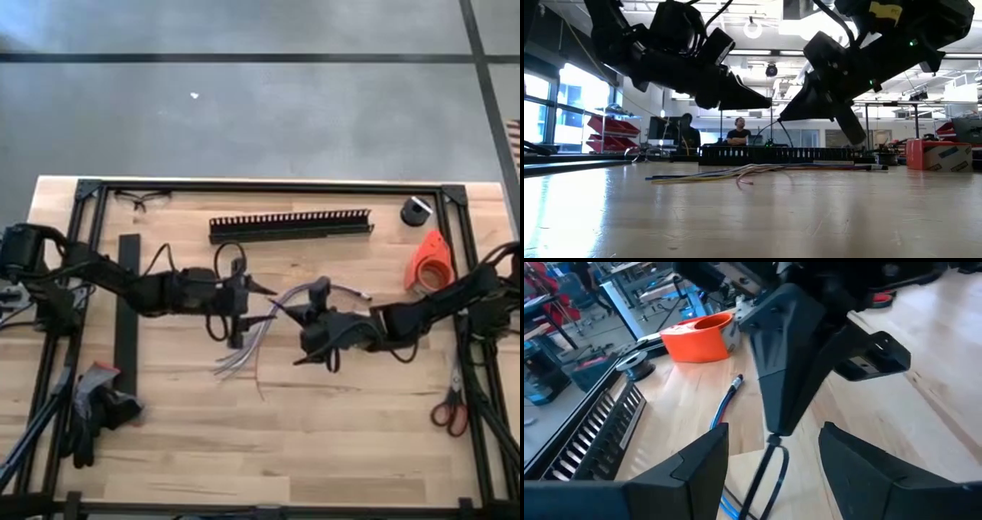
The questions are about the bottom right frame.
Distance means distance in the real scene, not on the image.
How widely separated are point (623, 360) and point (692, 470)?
0.56 meters

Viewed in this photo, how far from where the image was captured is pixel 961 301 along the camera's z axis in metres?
0.35

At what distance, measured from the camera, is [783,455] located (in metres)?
0.23

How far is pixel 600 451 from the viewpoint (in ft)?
0.90

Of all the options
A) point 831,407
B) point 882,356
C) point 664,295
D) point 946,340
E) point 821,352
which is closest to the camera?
point 821,352

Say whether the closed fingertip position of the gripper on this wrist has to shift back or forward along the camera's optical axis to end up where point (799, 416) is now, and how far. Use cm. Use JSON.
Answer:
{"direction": "forward", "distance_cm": 2.8}

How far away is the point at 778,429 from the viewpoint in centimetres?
13.3

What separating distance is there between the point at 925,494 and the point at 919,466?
0.17m

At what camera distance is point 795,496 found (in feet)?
0.65

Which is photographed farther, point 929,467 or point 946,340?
point 946,340

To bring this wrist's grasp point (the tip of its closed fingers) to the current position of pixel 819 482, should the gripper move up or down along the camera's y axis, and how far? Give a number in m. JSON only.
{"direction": "down", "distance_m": 0.058}

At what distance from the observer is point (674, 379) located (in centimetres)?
43.2

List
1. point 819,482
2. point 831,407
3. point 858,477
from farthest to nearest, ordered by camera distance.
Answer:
point 831,407
point 819,482
point 858,477

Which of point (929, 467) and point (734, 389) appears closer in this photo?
point (929, 467)

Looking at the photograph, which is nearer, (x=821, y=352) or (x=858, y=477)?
(x=858, y=477)

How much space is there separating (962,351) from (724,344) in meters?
0.34

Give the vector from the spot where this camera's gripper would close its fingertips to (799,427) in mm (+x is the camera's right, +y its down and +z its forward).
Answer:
(39, 18, 146)

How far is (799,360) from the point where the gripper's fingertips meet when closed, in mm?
49

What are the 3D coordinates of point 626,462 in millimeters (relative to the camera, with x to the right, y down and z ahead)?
(-164, 88, 295)

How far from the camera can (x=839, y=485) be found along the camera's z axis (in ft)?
0.28

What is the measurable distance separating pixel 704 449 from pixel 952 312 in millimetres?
421

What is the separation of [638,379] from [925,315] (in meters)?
0.53

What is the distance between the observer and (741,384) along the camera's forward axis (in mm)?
353

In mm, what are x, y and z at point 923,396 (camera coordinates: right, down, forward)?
(174, 3, 237)

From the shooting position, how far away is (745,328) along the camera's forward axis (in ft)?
0.53

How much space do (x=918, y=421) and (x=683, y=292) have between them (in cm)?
205.7

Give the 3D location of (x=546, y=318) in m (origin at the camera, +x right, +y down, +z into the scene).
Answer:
(-3.236, -1.162, 3.568)
